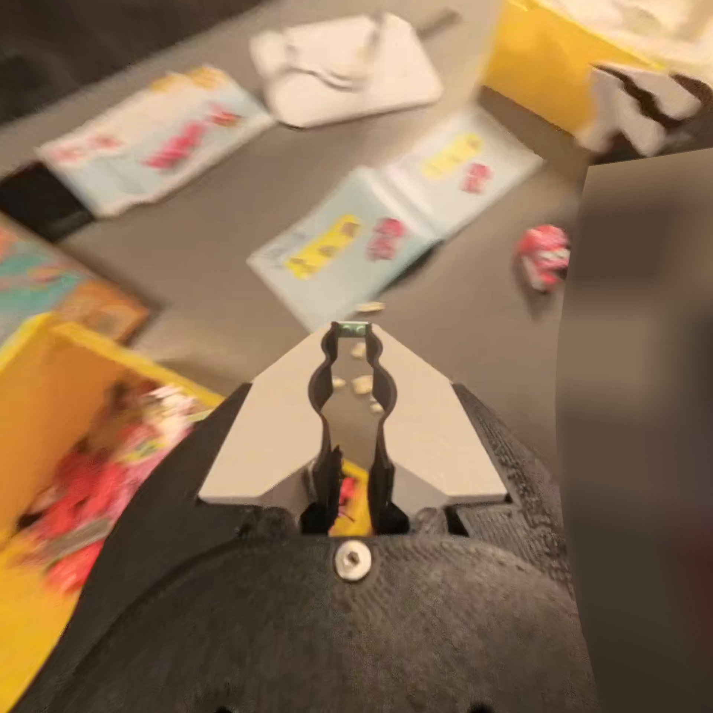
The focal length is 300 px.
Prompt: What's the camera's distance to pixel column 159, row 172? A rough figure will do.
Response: 14 inches

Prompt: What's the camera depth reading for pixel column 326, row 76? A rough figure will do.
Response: 16 inches

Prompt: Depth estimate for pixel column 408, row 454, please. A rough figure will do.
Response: 3 inches

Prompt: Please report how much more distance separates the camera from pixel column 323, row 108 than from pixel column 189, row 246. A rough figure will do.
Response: 2 inches

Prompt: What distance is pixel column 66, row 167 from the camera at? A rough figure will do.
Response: 14 inches

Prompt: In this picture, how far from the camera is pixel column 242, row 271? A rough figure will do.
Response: 13 inches

